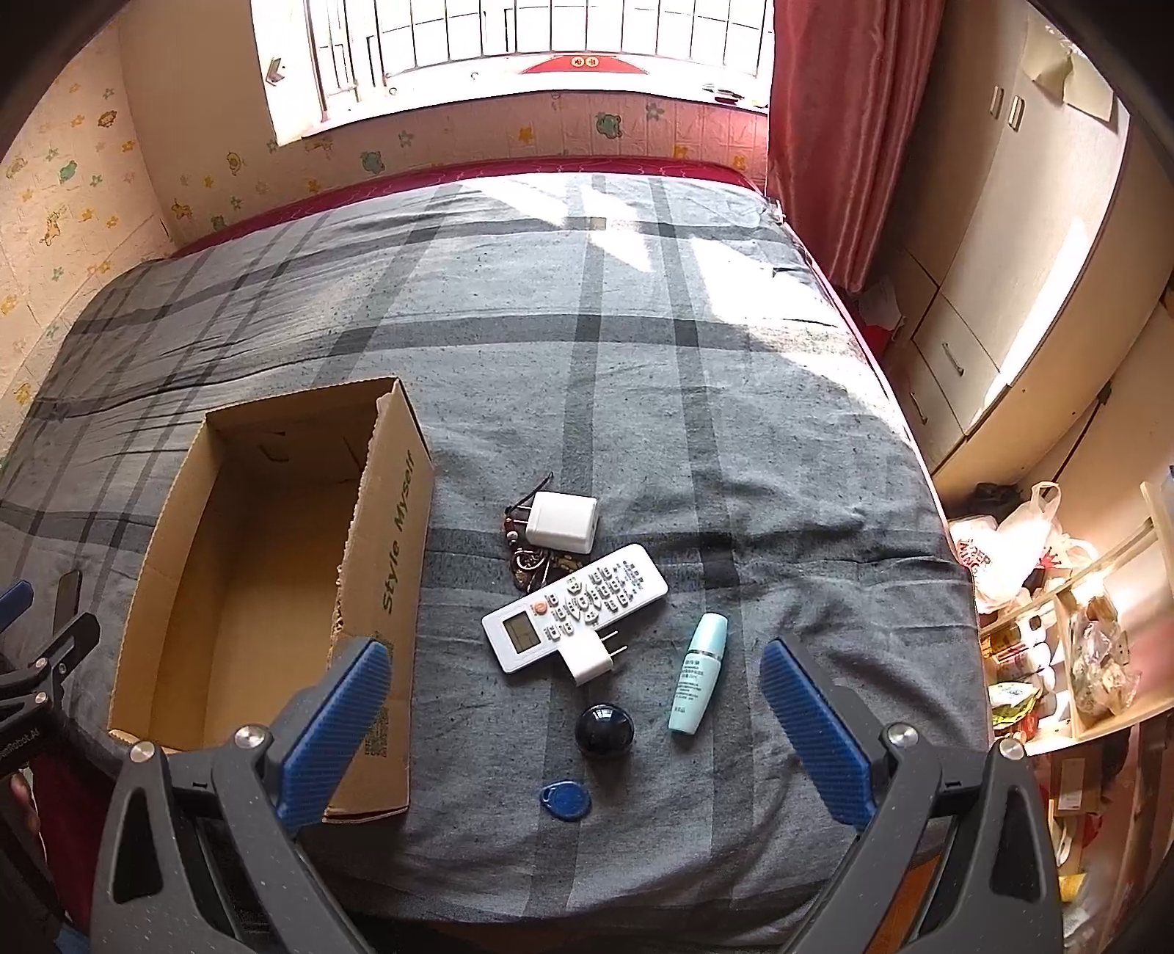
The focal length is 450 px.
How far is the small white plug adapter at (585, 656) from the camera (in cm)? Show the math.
Actual span ≈ 3.5 cm
Edge pixels: (572, 632), (597, 676)
Span in the image = √((597 − 572)² + (676 − 632)²) = 51 px
Distance from the camera = focal length × actual span / span in the image = 450 × 3.5 / 51 = 30.9 cm
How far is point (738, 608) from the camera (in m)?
0.322
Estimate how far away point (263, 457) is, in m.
0.365
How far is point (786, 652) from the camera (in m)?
0.103
